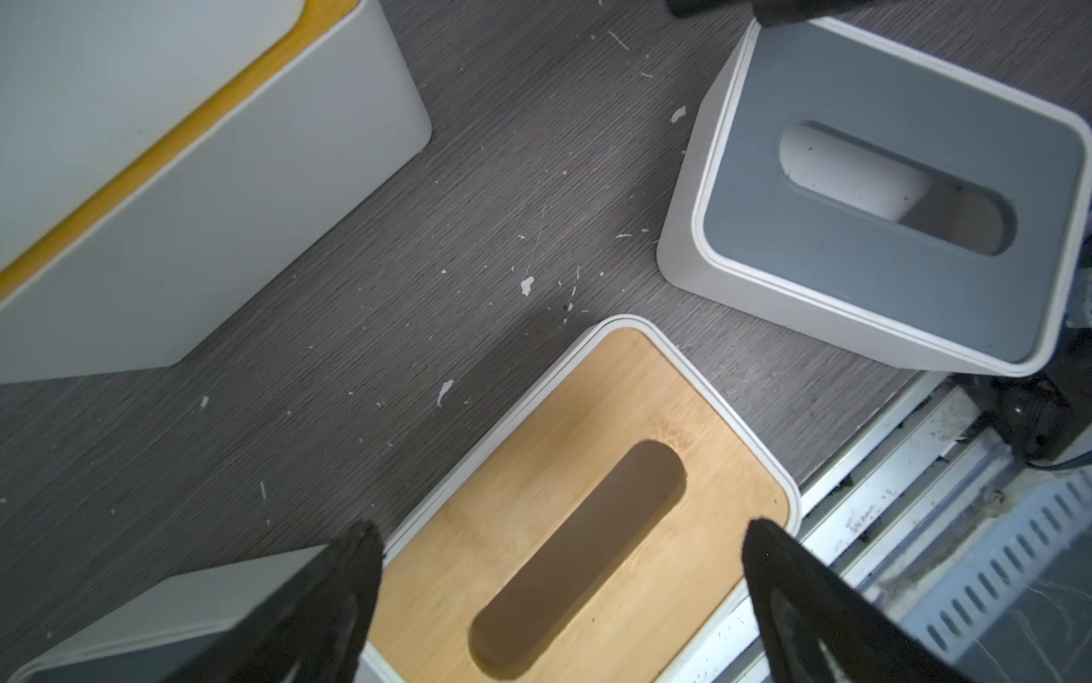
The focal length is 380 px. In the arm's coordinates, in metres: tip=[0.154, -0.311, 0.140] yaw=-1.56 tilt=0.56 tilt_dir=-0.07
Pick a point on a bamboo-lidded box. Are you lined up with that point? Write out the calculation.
Bamboo-lidded box: pixel (566, 570)
Going straight down, the gripper lands at: (548, 471)
Gap right in the image ≈ 0.009 m
Gap up in the image ≈ -0.037 m
Image right, in the arm's axes = (cos(yaw), sin(yaw)) = (cos(-1.56), sin(-1.56)) = (0.011, -1.000)
Image up, in the arm's axes = (-sin(yaw), cos(yaw)) = (1.000, 0.011)
Move = gap right * image right + gap up * image up = 0.009 * (0.011, -1.000) + (-0.037) * (1.000, 0.011) = (-0.037, -0.009) m
Target = tip + move = (0.154, -0.311) + (-0.037, -0.009) = (0.117, -0.320) m
Distance to move = sqrt((-0.037)^2 + (-0.009)^2) = 0.038 m
Lined up (within 0.02 m)? 0.038 >= 0.02, so no
